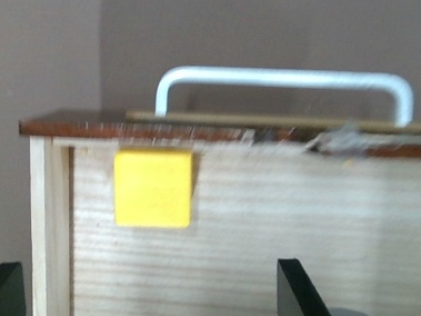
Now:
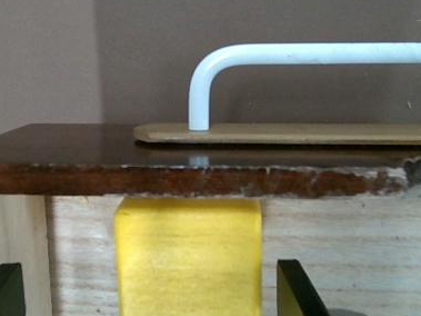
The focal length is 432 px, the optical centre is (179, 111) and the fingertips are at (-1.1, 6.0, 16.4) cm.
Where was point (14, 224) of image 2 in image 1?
[55, 164]
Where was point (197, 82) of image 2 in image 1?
[160, 87]
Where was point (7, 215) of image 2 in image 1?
[52, 158]
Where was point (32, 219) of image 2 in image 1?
[62, 165]
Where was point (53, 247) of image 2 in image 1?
[72, 184]
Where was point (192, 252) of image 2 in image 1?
[154, 175]
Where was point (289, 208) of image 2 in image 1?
[215, 162]
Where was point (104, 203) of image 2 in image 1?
[105, 156]
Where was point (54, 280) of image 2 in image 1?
[72, 205]
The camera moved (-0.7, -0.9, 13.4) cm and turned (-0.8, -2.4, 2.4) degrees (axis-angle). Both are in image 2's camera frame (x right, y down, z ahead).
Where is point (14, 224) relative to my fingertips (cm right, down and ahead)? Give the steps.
Match in image 1: (55, 164)
Lens distortion: small
Corrected for the turn = (55, 164) rotated by (0.8, 2.4, -2.4) degrees = (77, 162)
Disparity in x = 77 − 14 = 63 px
Pixels from centre = 77 − 179 = -102 px
Depth = (focal length × move right − pixels from centre × move ahead) / disparity = (432 × (-0.7) − (-102) × 13.4) / 63 = (-302.4 − (-1366.8)) / 63 = 1064.4 / 63 = 16.9 cm
Right of the camera = (x − centre x) × depth / focal length = (14 − 179) × 16.9 / 432 = -6.5 cm
Down from the camera = (y − centre y) × depth / focal length = (224 − 111) × 16.9 / 432 = 4.4 cm
From the fingertips = (right, down, depth) − fingertips = (-6.5, 4.4, 16.9) − (-1.1, 6.0, 16.4) = (-5.4, -1.6, 0.5) cm
Would the fingertips close on that exact spot? no
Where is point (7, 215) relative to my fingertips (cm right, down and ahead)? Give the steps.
Match in image 1: (52, 158)
Lens distortion: small
Corrected for the turn = (52, 158) rotated by (0.8, 2.4, -2.4) degrees = (74, 156)
Disparity in x = 74 − 7 = 67 px
Pixels from centre = 74 − 179 = -105 px
Depth = (focal length × move right − pixels from centre × move ahead) / disparity = (432 × (-0.7) − (-105) × 13.4) / 67 = (-302.4 − (-1407)) / 67 = 1104.6 / 67 = 16.5 cm
Right of the camera = (x − centre x) × depth / focal length = (7 − 179) × 16.5 / 432 = -6.6 cm
Down from the camera = (y − centre y) × depth / focal length = (215 − 111) × 16.5 / 432 = 4.0 cm
From the fingertips = (right, down, depth) − fingertips = (-6.6, 4.0, 16.5) − (-1.1, 6.0, 16.4) = (-5.5, -2.0, 0.1) cm
Would the fingertips close on that exact spot? no
